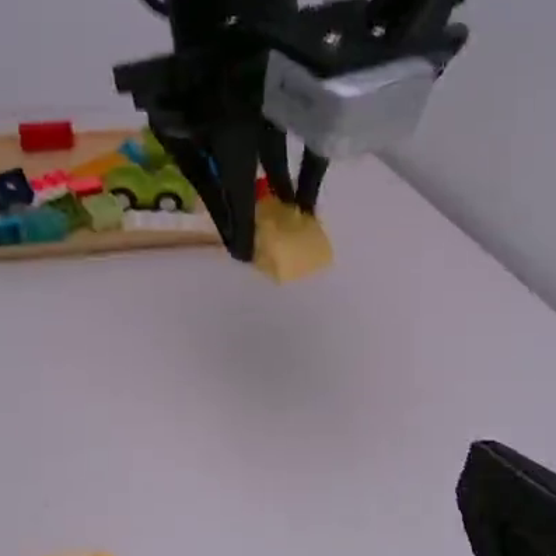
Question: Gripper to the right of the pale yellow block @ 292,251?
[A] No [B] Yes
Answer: A

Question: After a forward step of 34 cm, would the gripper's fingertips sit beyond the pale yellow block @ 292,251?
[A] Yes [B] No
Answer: A

